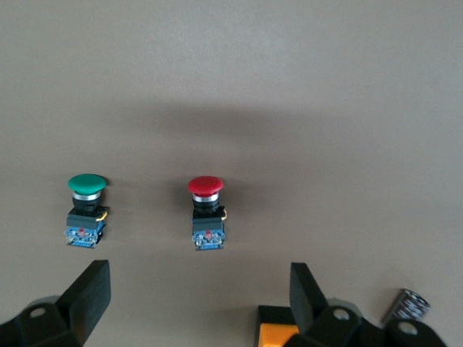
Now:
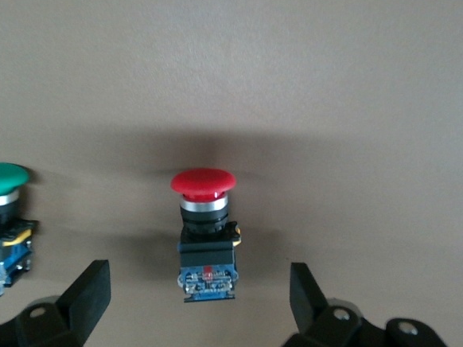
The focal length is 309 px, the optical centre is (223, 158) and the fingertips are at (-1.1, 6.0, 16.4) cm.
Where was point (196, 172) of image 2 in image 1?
[201, 179]
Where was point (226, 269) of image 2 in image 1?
[218, 232]
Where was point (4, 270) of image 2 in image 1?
[96, 233]
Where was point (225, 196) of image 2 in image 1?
[217, 193]
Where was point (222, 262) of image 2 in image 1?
[216, 228]
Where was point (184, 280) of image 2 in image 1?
[195, 238]
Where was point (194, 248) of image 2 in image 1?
[200, 221]
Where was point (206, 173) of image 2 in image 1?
[206, 180]
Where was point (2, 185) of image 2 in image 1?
[94, 189]
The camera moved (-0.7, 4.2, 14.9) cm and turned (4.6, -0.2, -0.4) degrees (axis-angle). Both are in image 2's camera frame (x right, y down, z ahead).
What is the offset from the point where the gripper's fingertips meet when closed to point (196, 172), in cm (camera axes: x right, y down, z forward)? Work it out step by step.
In image 1: (201, 179)
Lens distortion: small
With the camera's turn undone = (201, 179) rotated by (-4.6, 0.2, 0.4) degrees = (202, 204)
Shift in y = 204 - 172 = 32 px
Pixels from centre = 204 - 158 = 46 px
Depth = (focal length * move down - pixels from centre * move ahead) / shift = (309 * 4.2 - 46 * 14.9) / 32 = (1297.8 - 685.4) / 32 = 612.4 / 32 = 19.1 cm
Right of the camera = (x - centre x) * depth / focal length = (196 - 223) * 19.1 / 309 = -1.7 cm
Down from the camera = (y - centre y) * depth / focal length = (172 - 158) * 19.1 / 309 = 0.9 cm
Offset = (right, down, depth) - fingertips = (-1.7, 0.9, 19.1) - (-1.1, 6.0, 16.4) = (-0.6, -5.1, 2.7) cm
Between the fingers? no
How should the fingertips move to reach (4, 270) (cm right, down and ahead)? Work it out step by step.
In image 1: (96, 233)
Lens distortion: small
With the camera's turn undone = (96, 233) rotated by (-4.6, 0.2, 0.4) degrees = (94, 259)
Shift in x = 94 - 4 = 90 px
Pixels from centre = 94 - 223 = -129 px
Depth = (focal length * move right - pixels from centre * move ahead) / shift = (309 * (-0.7) - (-129) * 14.9) / 90 = (-216.3 - (-1922.1)) / 90 = 1705.8 / 90 = 19.0 cm
Right of the camera ~ -13.7 cm
Down from the camera ~ 7.0 cm
Offset = (right, down, depth) - fingertips = (-13.7, 7.0, 19.0) - (-1.1, 6.0, 16.4) = (-12.6, 1.0, 2.6) cm
Between the fingers? no
